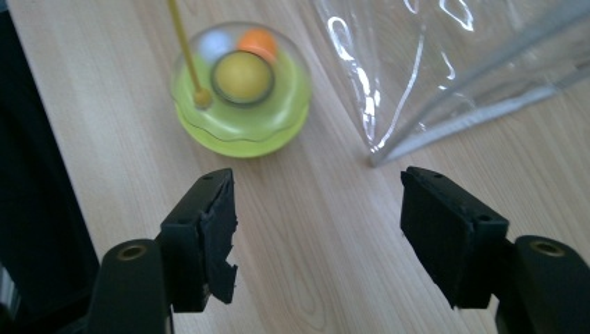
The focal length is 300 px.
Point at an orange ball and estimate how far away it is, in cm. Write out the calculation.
Position in the image: (256, 42)
Opposite edges: (244, 36), (276, 49)
Span in the image = √((276 − 244)² + (49 − 36)²) = 35 px
Real span ≈ 2.1 cm
Distance = focal length × real span / span in the image = 300 × 2.1 / 35 = 18.0 cm
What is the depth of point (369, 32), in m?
0.266
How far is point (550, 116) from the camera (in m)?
0.278
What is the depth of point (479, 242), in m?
0.068
